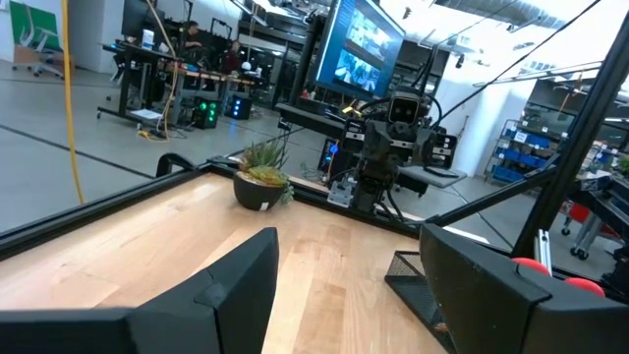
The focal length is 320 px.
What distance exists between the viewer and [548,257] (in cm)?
62.9

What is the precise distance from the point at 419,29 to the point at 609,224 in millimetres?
4807

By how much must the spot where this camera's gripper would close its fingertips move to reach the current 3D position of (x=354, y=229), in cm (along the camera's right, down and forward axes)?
(6.6, 8.3, 54.5)

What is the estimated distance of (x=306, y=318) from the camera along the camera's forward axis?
14.23 inches

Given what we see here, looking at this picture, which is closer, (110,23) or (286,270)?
(286,270)

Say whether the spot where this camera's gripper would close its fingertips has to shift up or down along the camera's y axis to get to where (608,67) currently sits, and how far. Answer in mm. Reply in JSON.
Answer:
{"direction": "up", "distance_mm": 227}

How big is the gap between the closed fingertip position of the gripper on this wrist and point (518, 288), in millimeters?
56

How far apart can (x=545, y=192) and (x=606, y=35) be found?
5028mm

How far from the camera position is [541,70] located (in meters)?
4.516

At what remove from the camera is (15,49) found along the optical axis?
4324mm

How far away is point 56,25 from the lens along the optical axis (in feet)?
14.897

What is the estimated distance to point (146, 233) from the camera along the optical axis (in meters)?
0.427

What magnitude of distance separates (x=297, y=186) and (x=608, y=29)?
530.3 cm

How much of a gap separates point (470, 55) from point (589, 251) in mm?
3067

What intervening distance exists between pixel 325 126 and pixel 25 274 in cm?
111.1

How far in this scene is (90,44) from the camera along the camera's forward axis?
482.1cm

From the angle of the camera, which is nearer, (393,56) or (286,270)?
(286,270)

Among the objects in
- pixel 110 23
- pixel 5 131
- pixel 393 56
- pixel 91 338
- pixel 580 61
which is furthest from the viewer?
pixel 110 23

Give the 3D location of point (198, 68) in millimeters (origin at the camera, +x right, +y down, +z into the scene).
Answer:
(-1524, -1426, 4046)

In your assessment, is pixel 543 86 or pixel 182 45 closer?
pixel 182 45

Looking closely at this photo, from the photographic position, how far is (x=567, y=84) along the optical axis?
4.489m

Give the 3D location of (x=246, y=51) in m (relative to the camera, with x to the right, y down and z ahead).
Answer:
(-1.102, -1.990, 4.917)

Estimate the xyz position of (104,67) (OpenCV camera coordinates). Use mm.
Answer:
(-3294, -1744, 4877)

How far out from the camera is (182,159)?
659mm

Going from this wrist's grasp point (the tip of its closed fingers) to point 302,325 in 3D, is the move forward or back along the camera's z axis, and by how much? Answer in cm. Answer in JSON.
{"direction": "forward", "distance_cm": 23.8}

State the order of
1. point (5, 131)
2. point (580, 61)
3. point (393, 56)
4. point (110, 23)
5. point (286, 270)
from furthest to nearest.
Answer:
point (110, 23)
point (580, 61)
point (5, 131)
point (393, 56)
point (286, 270)

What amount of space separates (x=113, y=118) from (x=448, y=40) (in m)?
4.797
